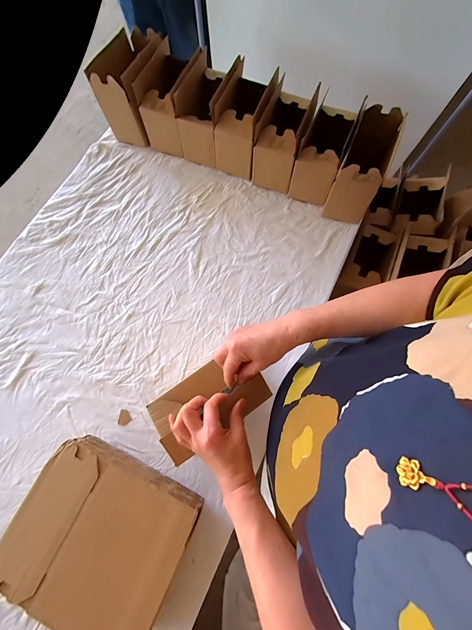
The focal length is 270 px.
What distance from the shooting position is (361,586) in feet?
0.548

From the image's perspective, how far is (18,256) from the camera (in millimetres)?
726

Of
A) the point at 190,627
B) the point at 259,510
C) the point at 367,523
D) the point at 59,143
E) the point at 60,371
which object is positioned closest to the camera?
the point at 367,523

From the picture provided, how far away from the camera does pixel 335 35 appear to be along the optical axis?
71.3 centimetres

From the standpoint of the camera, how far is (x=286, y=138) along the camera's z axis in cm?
65.2

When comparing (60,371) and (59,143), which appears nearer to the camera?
(60,371)

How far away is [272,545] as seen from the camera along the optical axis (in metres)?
0.319

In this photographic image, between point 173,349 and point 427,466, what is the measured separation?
0.561 meters

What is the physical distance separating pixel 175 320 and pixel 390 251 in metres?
0.664

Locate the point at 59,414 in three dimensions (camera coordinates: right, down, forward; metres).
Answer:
(-0.401, 0.226, 0.609)

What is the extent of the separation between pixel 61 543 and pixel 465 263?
737 mm

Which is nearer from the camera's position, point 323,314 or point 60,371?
point 323,314

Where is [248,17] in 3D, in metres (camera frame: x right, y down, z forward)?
(0.041, -0.938, 0.848)

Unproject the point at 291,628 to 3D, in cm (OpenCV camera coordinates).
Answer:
(5.6, 31.6, 27.1)

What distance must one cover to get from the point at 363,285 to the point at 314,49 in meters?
0.717

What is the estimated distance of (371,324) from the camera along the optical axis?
0.348 meters

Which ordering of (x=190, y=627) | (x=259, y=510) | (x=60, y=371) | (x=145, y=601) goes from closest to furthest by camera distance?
(x=259, y=510) → (x=145, y=601) → (x=190, y=627) → (x=60, y=371)

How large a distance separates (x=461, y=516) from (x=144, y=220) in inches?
32.82

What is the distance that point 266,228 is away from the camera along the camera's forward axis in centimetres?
76.5

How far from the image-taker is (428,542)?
5.86 inches

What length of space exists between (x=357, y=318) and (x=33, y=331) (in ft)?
2.422

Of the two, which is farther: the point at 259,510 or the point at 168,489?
the point at 168,489

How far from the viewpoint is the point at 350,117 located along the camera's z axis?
0.684m
